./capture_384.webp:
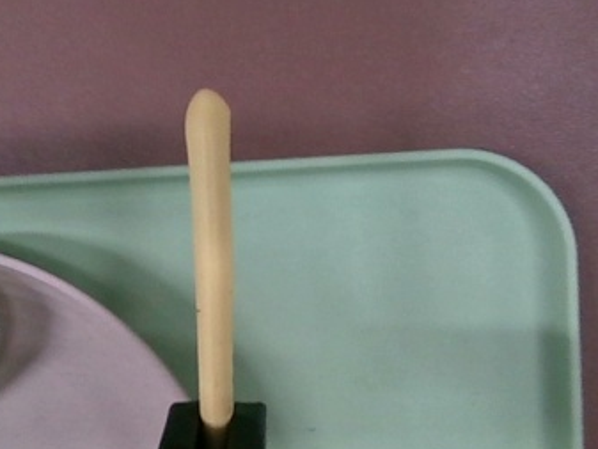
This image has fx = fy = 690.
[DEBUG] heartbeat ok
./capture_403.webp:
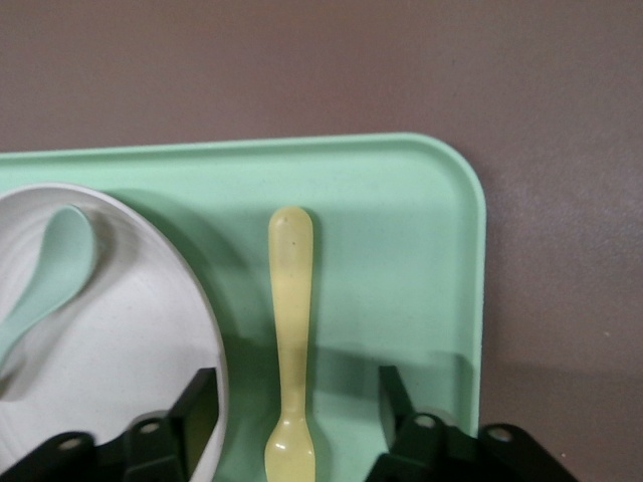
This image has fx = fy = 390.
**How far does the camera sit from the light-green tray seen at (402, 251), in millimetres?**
175

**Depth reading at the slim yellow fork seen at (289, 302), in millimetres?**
186

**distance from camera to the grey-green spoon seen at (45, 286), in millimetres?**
209

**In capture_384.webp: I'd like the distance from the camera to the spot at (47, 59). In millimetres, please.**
232

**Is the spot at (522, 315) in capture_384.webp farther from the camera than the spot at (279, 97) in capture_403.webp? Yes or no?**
Yes

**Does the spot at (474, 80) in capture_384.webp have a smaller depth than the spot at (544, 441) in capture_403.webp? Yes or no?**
No

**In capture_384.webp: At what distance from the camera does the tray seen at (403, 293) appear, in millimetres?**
228

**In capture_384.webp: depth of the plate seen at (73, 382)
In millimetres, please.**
239

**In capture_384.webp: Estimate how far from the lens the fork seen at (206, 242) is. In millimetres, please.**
128

